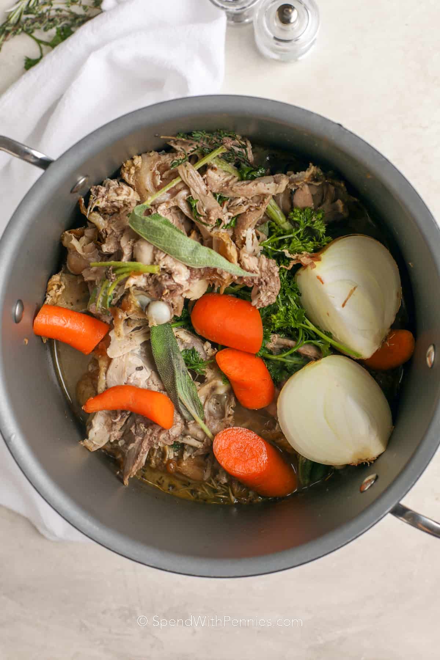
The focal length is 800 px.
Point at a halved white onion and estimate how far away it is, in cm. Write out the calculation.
Location: (353, 292)
Edges: (344, 237), (362, 357)
Apparent size = √((362 - 344)² + (357 - 237)²) = 121 px
Physical size ≈ 8.3 cm
Distance from the camera = focal length · physical size / apparent size = 800 · 8.3 / 121 = 54.9 cm
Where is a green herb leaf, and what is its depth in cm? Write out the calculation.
Location: (179, 244)
Edges: (130, 216), (251, 277)
Apparent size = √((251 - 130)² + (277 - 216)²) = 136 px
Physical size ≈ 8.4 cm
Distance from the camera = focal length · physical size / apparent size = 800 · 8.4 / 136 = 49.4 cm
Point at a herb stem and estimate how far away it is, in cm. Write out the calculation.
Location: (179, 178)
Edges: (144, 203), (225, 146)
Apparent size = √((225 - 144)² + (203 - 146)²) = 99 px
Physical size ≈ 6.5 cm
Distance from the camera = focal length · physical size / apparent size = 800 · 6.5 / 99 = 52.5 cm
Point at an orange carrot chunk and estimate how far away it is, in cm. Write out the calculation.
Location: (134, 403)
Edges: (88, 399), (173, 409)
Apparent size = √((173 - 88)² + (409 - 399)²) = 86 px
Physical size ≈ 5.9 cm
Distance from the camera = focal length · physical size / apparent size = 800 · 5.9 / 86 = 54.9 cm
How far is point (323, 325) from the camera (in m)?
0.554
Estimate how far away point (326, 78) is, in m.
0.596
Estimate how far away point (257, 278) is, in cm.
52.4
